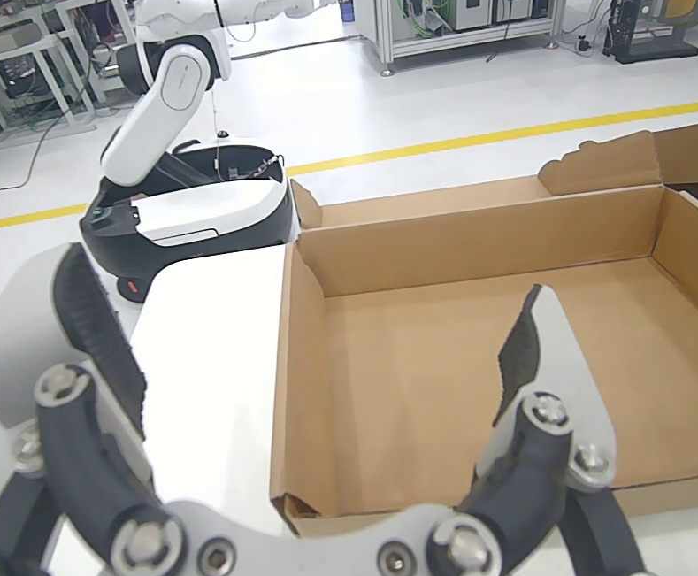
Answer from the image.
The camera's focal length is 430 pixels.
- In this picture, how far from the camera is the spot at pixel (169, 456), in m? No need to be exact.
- Its depth is about 0.30m.
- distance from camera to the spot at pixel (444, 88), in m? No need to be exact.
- The camera is 2.54m from the spot at pixel (444, 88).
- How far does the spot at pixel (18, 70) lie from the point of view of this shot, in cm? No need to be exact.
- 311cm, roughly.
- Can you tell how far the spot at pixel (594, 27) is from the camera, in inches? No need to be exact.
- Close to 111in.
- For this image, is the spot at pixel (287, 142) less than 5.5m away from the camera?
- yes
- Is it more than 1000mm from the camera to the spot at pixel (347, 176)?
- yes
